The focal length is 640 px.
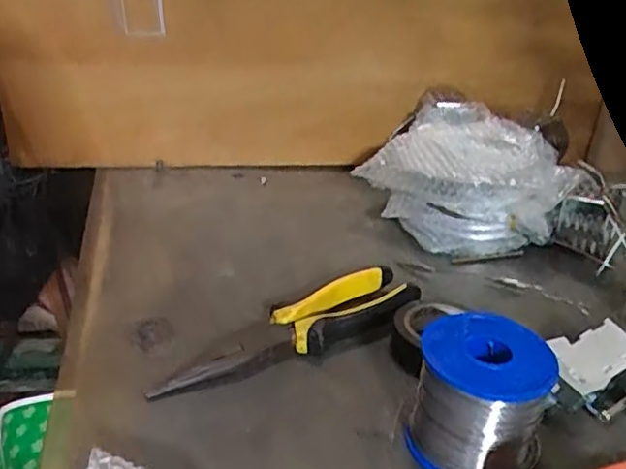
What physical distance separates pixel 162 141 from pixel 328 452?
1.636 ft

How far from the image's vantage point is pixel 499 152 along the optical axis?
551 mm

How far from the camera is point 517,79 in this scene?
2.277 ft

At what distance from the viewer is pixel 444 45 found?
640 millimetres

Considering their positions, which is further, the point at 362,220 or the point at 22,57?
the point at 362,220

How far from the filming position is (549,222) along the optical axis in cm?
51.5

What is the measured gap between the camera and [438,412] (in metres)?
0.33

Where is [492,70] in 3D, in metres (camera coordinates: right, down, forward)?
(0.192, -0.176, 0.680)

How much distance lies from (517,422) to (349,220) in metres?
0.30

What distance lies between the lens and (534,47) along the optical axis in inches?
26.58

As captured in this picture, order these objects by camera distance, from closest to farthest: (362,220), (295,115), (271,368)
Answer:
(271,368) → (362,220) → (295,115)

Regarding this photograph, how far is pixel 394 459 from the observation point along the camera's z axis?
0.33 m

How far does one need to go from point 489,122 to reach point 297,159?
20.6cm

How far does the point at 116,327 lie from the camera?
1.338ft

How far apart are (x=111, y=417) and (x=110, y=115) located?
38.9 centimetres

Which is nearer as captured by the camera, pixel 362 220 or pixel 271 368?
pixel 271 368

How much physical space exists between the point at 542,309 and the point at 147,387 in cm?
28.6

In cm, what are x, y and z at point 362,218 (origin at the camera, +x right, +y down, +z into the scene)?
(4.6, -1.5, 58.7)

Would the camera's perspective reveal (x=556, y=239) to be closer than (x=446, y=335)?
No

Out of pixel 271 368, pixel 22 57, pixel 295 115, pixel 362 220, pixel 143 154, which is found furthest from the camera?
pixel 143 154

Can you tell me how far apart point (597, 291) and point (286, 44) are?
1.302 feet

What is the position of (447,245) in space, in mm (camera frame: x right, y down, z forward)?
(109, 9, 516)

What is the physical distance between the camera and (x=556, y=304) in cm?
46.6
